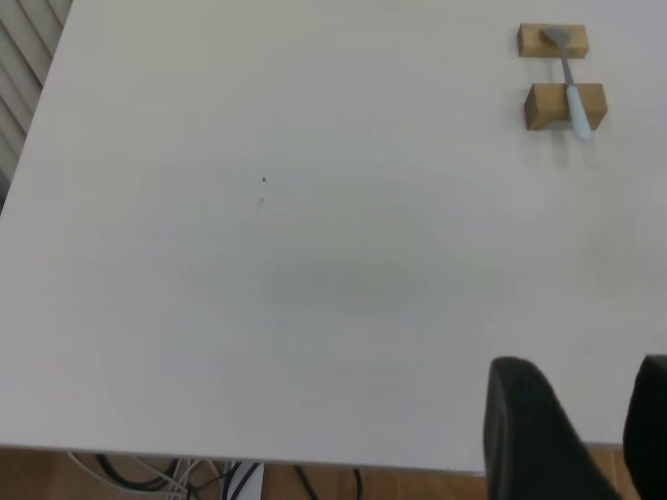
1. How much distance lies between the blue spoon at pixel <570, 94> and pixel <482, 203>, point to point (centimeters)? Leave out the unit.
11.9
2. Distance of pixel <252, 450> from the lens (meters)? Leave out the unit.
0.453
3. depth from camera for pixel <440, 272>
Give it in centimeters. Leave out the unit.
50.9
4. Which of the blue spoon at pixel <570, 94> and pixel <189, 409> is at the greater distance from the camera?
blue spoon at pixel <570, 94>
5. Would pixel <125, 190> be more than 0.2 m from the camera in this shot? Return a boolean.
True
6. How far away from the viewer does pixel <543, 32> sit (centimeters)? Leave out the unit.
58.6
